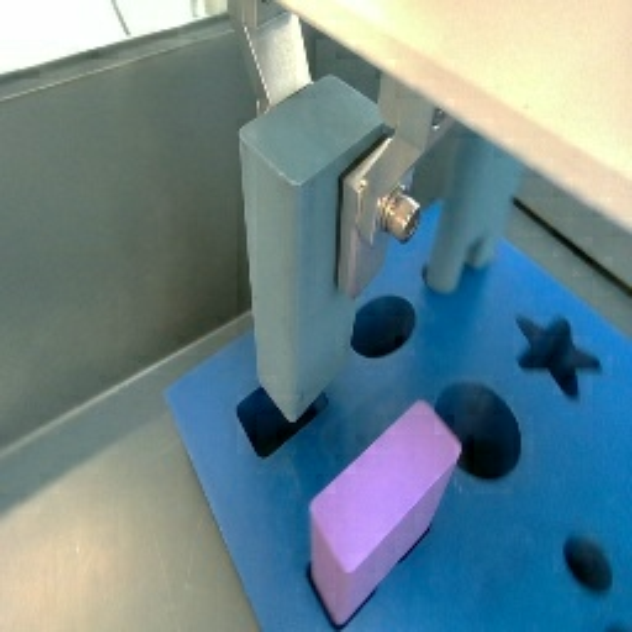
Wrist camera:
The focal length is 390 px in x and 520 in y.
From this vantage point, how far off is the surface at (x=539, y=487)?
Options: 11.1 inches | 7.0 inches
7.0 inches
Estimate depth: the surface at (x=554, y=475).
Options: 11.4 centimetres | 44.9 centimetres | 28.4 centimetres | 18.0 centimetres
18.0 centimetres
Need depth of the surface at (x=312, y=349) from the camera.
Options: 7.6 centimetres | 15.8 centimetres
15.8 centimetres
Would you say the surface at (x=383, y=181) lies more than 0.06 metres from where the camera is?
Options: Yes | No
Yes
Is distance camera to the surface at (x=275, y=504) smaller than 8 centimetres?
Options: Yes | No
No
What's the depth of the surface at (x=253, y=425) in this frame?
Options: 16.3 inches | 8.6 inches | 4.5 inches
8.6 inches
